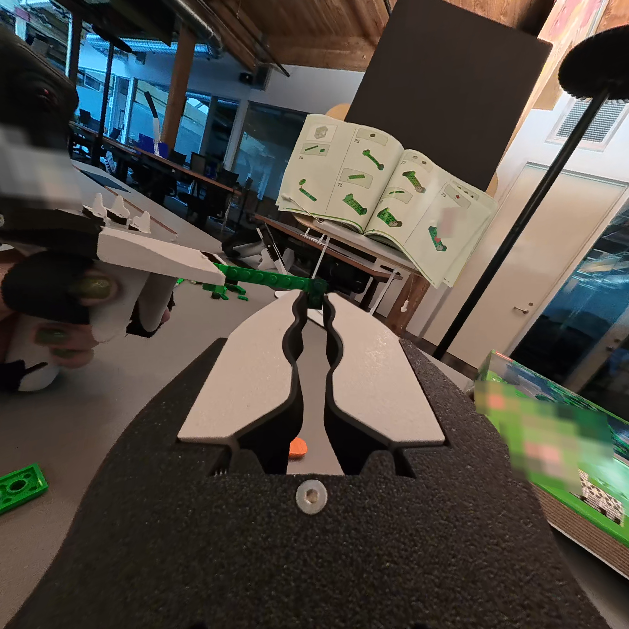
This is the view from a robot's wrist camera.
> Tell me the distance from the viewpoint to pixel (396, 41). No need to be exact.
47 centimeters
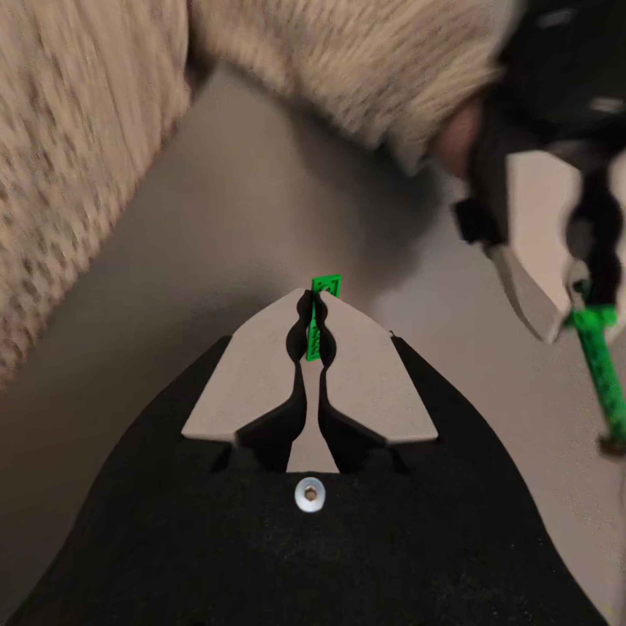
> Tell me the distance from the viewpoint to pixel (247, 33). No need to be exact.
18 centimeters
